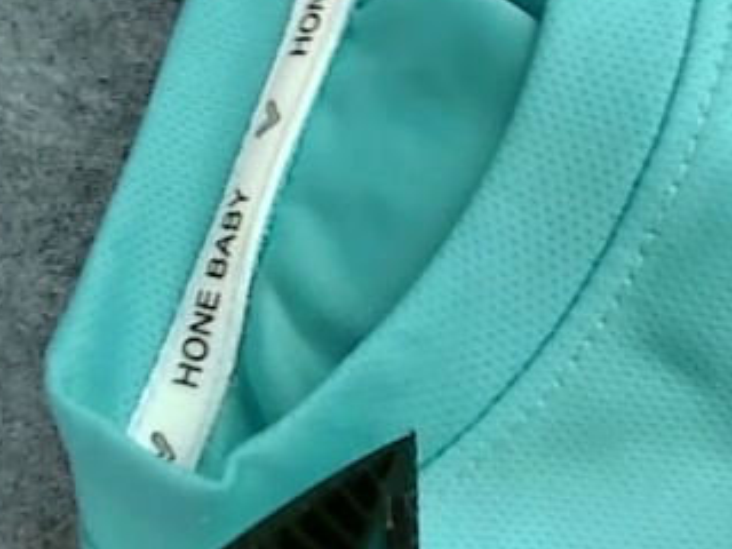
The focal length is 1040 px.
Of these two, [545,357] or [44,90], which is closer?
[545,357]

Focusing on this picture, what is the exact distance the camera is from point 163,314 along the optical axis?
15.6cm

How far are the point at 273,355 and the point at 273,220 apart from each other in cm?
2.0

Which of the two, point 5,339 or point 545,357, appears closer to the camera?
point 545,357

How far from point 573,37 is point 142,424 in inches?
3.15

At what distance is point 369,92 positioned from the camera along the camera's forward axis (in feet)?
0.49

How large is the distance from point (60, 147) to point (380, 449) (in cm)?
8.9

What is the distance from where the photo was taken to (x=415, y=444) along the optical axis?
0.13 meters

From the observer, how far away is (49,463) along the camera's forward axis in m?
0.18

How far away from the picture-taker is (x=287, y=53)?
0.15 metres

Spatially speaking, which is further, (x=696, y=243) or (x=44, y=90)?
(x=44, y=90)

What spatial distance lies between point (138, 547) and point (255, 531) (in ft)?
0.15

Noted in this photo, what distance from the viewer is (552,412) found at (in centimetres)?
13.3

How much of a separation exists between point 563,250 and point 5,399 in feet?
0.34

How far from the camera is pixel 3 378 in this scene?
0.600 feet

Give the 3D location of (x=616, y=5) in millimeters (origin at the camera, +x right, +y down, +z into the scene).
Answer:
(32, -34, 130)

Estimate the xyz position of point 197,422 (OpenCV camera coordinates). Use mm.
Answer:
(-24, 21, 150)

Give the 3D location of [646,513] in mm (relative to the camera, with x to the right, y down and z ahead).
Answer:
(37, 32, 134)

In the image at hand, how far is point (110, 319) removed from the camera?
0.15 metres

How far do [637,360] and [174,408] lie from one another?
0.215ft

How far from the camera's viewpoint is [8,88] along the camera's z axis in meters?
0.18
